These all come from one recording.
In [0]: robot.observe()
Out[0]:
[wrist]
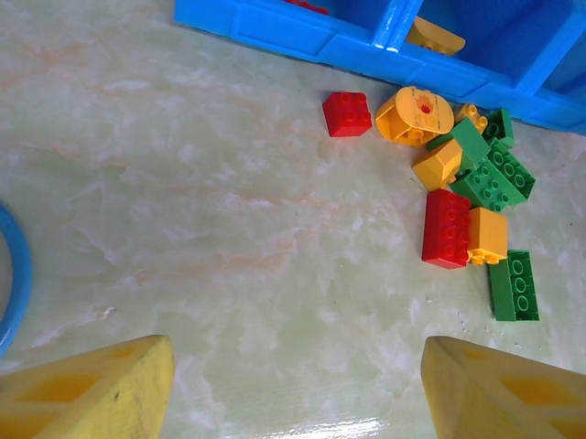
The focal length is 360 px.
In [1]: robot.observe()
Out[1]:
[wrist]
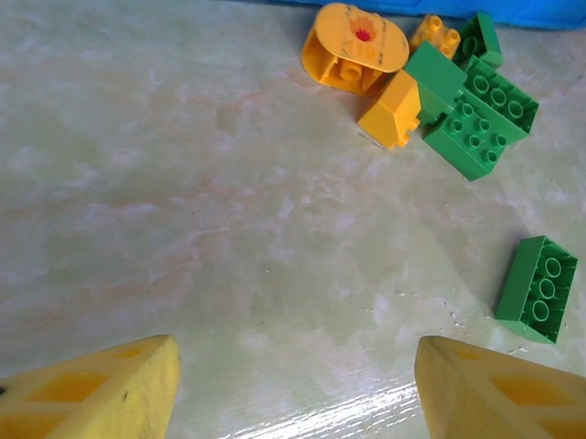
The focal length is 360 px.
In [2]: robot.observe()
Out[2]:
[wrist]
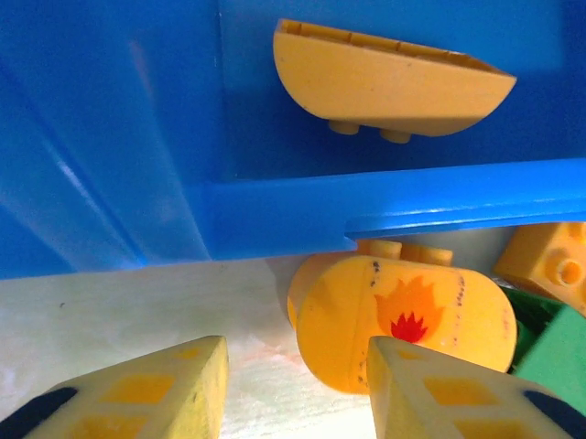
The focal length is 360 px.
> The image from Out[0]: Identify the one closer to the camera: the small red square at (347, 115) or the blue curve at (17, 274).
The blue curve
